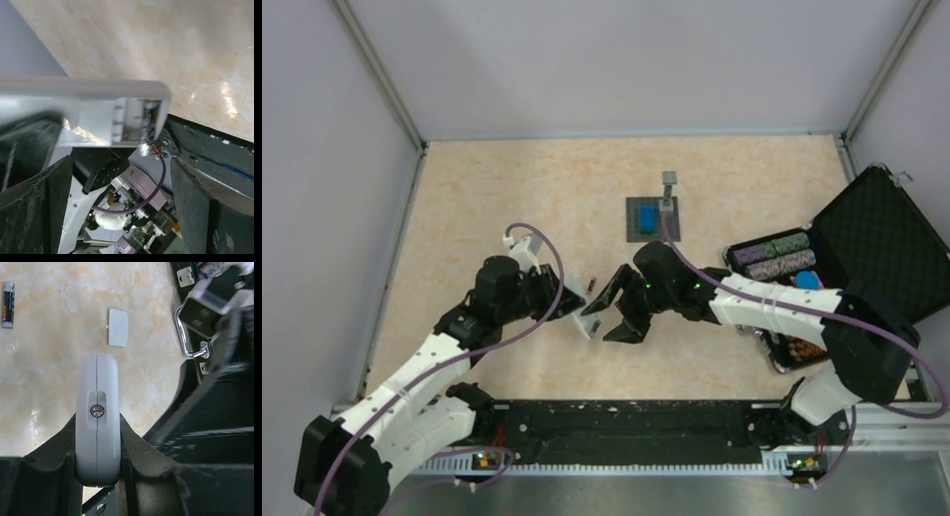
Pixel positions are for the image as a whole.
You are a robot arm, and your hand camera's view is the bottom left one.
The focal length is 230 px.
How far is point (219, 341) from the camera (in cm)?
15.4
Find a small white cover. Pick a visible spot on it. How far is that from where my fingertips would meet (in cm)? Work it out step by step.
Where the fingertips would meet: at (98, 419), depth ≈ 14.9 cm
Small white cover: at (117, 326), depth ≈ 31.7 cm
Forward = object depth - fingertip depth = 31.7 - 14.9 = 16.8 cm
Right of the fingertips ≈ 2.6 cm
Down from the fingertips ≈ -10.5 cm
Straight-line distance = √(forward² + right² + down²) = √(16.8² + 2.6² + (-10.5)²) = 20.0 cm
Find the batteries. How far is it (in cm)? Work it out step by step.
Location: (8, 304)
Opposite edges: (7, 328), (8, 282)
Size in pixels = √((8 - 7)² + (328 - 282)²) = 46 px
True size ≈ 4.3 cm
Distance from the camera = focal length × true size / size in pixels = 230 × 4.3 / 46 = 21.5 cm
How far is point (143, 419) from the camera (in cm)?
37.2
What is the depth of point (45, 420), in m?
0.256
